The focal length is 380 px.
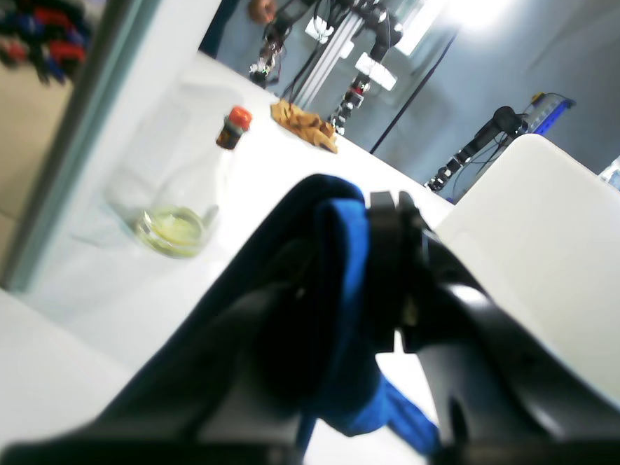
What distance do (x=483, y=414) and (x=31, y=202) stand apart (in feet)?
1.364

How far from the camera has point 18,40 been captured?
79.3 centimetres

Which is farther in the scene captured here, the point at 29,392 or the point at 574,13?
the point at 574,13

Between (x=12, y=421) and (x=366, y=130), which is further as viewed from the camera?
(x=366, y=130)

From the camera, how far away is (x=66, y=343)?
41.3 cm

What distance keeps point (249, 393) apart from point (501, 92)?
3.179 metres

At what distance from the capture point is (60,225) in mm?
391

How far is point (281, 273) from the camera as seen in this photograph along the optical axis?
90 mm

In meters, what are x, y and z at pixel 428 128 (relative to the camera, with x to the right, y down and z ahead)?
(0.914, -0.803, 2.834)

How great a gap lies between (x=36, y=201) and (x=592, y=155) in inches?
141.05

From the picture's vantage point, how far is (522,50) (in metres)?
2.545

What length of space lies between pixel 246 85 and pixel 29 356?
1.260 meters

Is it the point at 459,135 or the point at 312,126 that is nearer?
the point at 312,126

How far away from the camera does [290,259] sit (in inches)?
3.74

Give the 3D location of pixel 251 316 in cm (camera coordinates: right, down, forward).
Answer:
(-1.1, 1.6, 7.6)

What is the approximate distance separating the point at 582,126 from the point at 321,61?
252.4cm

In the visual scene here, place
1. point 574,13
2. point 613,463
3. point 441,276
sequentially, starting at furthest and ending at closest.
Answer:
1. point 574,13
2. point 441,276
3. point 613,463

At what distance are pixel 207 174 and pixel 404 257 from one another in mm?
493

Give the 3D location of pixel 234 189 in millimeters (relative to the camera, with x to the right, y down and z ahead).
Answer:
(-149, -88, 816)

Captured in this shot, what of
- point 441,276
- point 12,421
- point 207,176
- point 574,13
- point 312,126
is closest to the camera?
point 441,276

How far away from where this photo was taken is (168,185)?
55.2 centimetres

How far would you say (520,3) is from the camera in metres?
2.414

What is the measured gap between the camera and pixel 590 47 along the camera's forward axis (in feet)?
8.150
